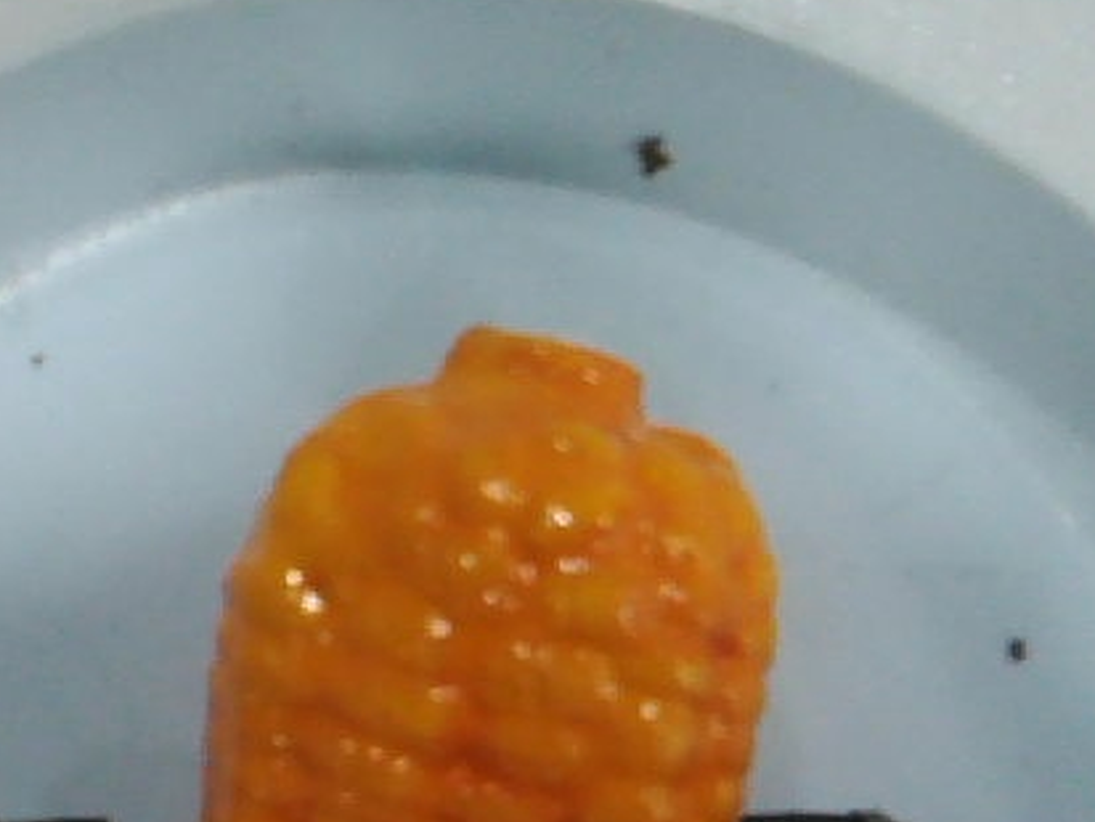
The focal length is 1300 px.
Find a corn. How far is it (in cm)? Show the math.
Position in the image: (499, 624)
Endpoints: (208, 771), (737, 809)
Size in the image = sqrt((737 - 208)**2 + (809 - 771)**2) = 530 px
True size ~ 4.2 cm
Distance = focal length * true size / size in the image = 1300 * 4.2 / 530 = 10.3 cm
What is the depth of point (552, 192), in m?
0.14
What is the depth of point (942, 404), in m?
0.13
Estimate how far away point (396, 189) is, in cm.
13.7
